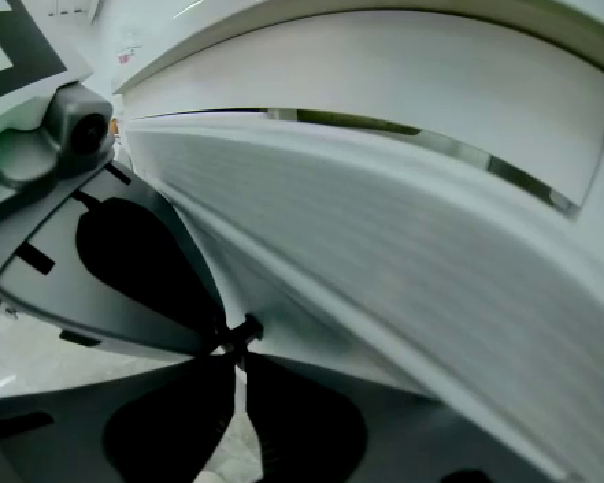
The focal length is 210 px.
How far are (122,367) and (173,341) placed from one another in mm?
654

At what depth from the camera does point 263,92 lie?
0.195m

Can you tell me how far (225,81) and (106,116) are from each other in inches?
8.57

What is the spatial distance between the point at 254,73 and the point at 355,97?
0.117 meters

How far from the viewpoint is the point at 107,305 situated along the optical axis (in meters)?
0.056

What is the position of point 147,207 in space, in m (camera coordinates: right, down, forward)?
(-0.083, -0.021, 0.092)

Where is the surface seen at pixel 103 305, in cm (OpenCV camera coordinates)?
(-7.6, 2.5, 5.4)

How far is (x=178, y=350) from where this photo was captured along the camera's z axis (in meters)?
0.079

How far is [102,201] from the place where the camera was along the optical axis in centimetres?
6.7

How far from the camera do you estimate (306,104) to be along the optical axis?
18.0 centimetres

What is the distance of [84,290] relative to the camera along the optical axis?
0.049 meters

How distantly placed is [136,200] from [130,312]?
0.198 ft

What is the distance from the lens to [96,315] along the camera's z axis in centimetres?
5.1

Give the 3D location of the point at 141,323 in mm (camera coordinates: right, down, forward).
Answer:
(-68, 36, 67)

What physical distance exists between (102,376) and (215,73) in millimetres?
812

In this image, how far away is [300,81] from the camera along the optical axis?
17.0 cm

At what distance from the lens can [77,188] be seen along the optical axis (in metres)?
0.057
